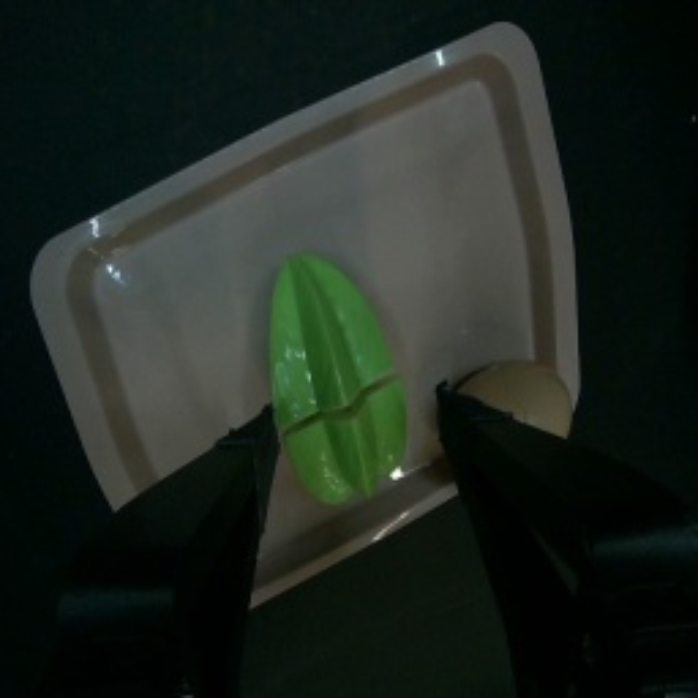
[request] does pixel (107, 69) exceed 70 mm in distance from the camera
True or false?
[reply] true
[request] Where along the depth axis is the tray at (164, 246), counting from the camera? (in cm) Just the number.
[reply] 17
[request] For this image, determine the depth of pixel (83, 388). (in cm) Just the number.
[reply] 17
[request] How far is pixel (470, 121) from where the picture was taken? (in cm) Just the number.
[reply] 18
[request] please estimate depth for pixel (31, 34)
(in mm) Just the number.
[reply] 152
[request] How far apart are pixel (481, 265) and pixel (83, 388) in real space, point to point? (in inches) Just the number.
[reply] 7
